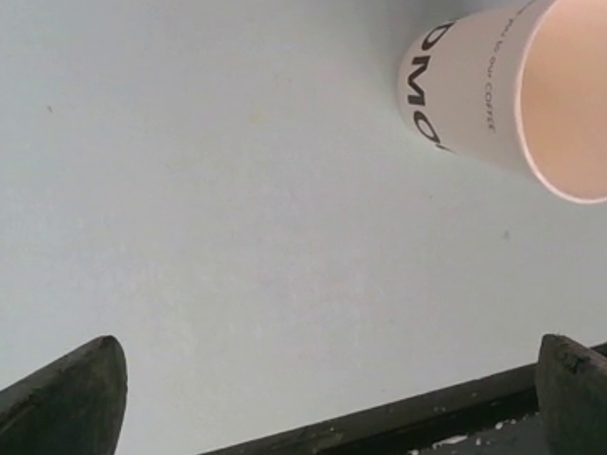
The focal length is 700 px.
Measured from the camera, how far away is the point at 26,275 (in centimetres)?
30.7

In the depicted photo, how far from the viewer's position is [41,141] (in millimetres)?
299

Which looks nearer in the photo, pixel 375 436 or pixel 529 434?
pixel 375 436

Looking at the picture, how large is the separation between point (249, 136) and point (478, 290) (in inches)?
6.61

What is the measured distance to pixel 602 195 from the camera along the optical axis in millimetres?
285

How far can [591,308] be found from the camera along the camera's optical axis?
0.449 meters

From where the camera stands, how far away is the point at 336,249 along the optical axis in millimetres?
365

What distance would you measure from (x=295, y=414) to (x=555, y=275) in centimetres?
18.5

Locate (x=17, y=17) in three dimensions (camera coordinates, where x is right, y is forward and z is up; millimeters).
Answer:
(-112, 287, 83)

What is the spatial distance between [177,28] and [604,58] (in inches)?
7.41

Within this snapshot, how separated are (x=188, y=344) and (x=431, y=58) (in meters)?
0.177

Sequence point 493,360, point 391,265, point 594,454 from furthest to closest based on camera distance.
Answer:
point 493,360 → point 391,265 → point 594,454

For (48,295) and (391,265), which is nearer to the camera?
(48,295)

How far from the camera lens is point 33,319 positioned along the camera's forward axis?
0.311m

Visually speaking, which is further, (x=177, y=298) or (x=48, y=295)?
(x=177, y=298)

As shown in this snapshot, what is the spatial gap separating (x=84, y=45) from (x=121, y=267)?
9.7cm

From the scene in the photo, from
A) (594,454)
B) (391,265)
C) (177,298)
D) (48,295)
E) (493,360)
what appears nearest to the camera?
(594,454)

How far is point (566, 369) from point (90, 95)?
239 mm

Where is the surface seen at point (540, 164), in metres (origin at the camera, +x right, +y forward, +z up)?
(0.107, 0.312, 0.028)

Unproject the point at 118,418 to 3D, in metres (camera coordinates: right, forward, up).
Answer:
(-0.038, 0.145, -0.040)

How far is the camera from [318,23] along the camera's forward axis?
33.8 centimetres

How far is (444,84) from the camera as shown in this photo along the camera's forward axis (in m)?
0.310

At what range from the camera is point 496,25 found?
0.918 ft
